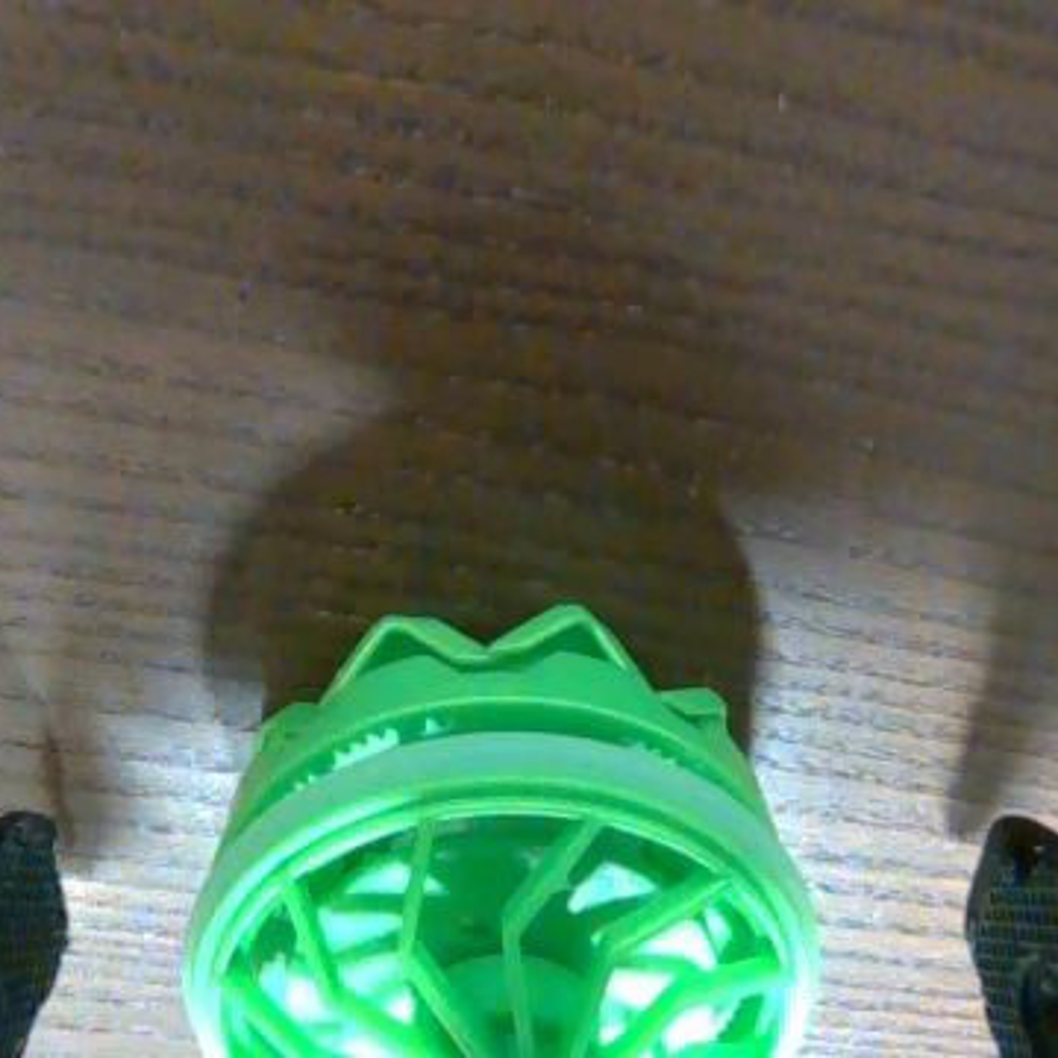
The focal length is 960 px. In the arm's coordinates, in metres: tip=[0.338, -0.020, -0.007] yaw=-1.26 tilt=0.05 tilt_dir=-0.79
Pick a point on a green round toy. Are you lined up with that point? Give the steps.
Green round toy: pixel (506, 886)
Spot straight below the gripper: (492, 832)
Gap right in the image ≈ 0.000 m
Gap up in the image ≈ 0.018 m (as if seen from straight overhead; perspective puts the point's pixel below the landing spot)
Image right, in the arm's axes = (cos(yaw), sin(yaw)) = (cos(-1.26), sin(-1.26)) = (0.306, -0.952)
Image up, in the arm's axes = (-sin(yaw), cos(yaw)) = (0.952, 0.306)
Move = gap right × image right + gap up × image up = 0.000 × (0.306, -0.952) + 0.018 × (0.952, 0.306) = (0.017, 0.006) m
Goal = tip + move = (0.338, -0.020) + (0.017, 0.006) = (0.355, -0.014) m
Distance to move = √(0.017² + 0.006²) = 0.018 m
Lined up (within 0.02 m)? 0.018 < 0.02, so yes
